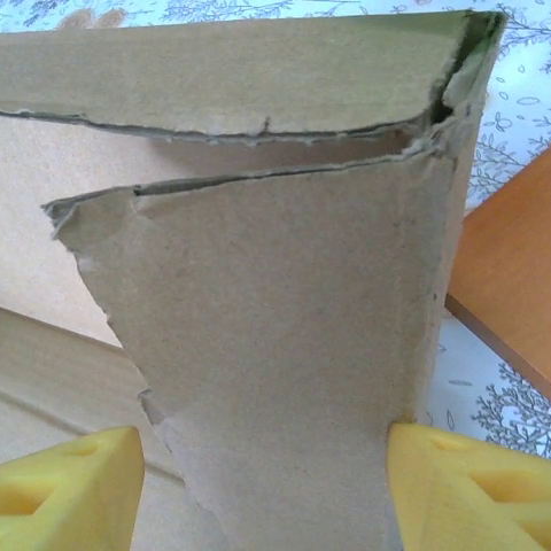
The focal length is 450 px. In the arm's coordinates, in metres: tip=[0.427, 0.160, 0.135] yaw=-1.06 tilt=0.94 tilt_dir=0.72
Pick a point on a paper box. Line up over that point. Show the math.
Paper box: pixel (257, 123)
Going straight down, the gripper lands at: (273, 449)
Error right in the picture ≈ 0.012 m (as if seen from straight overhead; perspective puts the point's pixel left of the landing spot)
Error up in the picture ≈ 0.042 m
Picture right, in the arm's axes = (cos(yaw), sin(yaw)) = (cos(-1.06), sin(-1.06)) = (0.489, -0.872)
Picture up, in the arm's axes = (-sin(yaw), cos(yaw)) = (0.872, 0.489)
Move = error right × picture right + error up × picture up = 0.012 × (0.489, -0.872) + 0.042 × (0.872, 0.489) = (0.042, 0.010) m
Target = tip + move = (0.427, 0.160) + (0.042, 0.010) = (0.469, 0.170) m
Distance to move = √(0.042² + 0.010²) = 0.043 m
Lined up before the move (within 0.02 m)? 0.043 ≥ 0.02, so no
